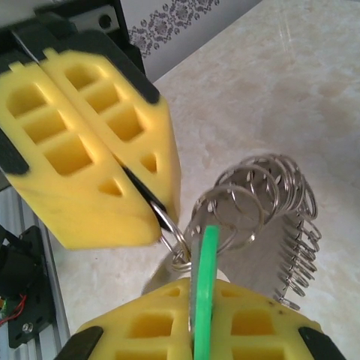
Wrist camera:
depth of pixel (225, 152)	17.9 inches
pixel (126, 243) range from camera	3.5 inches
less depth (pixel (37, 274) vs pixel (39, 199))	Pixel (39, 199)
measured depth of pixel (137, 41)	26.2 inches
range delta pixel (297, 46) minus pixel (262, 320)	18.0 inches
